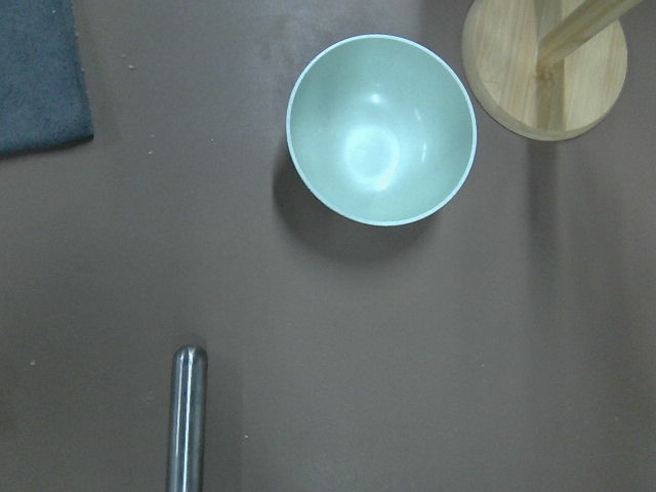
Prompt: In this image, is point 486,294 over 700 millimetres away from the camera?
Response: no

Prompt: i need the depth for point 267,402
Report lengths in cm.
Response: 35.1 centimetres

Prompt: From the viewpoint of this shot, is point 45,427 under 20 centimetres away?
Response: no

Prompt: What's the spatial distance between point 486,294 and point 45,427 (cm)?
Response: 34.0 centimetres

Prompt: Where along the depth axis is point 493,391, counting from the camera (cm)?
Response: 37.7 centimetres

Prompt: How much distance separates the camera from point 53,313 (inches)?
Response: 13.2 inches

